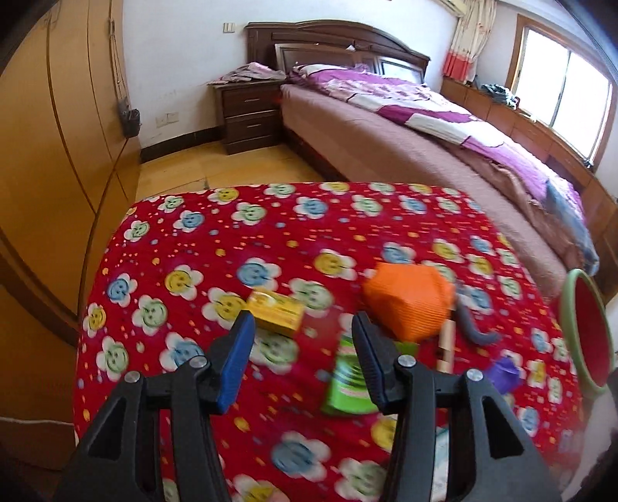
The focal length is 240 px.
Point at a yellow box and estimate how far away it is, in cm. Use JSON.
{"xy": [275, 310], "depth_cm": 17.4}
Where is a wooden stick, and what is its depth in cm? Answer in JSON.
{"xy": [446, 348], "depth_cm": 16.4}
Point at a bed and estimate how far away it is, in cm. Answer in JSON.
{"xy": [406, 155], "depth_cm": 74.8}
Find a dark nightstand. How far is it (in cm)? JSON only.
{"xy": [247, 112], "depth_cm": 134.2}
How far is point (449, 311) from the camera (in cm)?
19.3
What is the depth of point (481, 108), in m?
1.907
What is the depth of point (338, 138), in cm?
103.1
